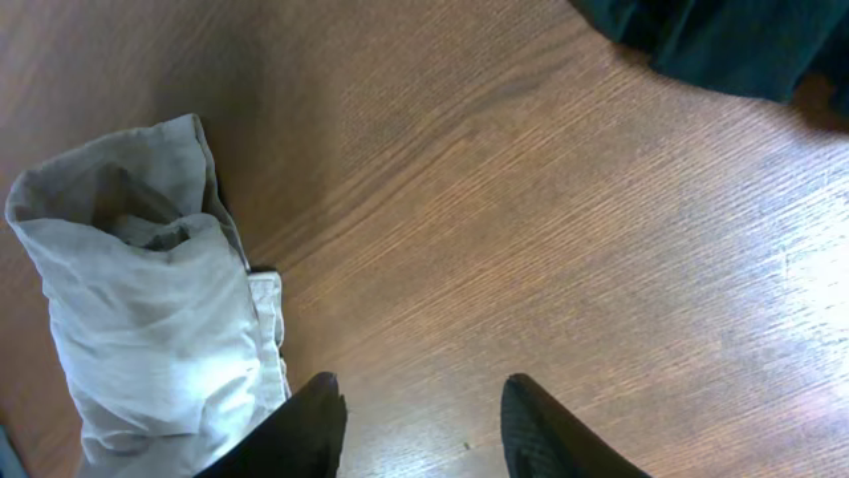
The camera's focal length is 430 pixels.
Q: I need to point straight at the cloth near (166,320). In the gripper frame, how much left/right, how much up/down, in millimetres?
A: It's 169 mm left and 96 mm down.
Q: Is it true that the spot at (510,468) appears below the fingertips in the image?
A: Yes.
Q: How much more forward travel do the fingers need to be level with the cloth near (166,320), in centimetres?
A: Around 16.1 cm forward.
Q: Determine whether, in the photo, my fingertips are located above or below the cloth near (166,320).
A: In the photo, the fingertips are below the cloth near (166,320).
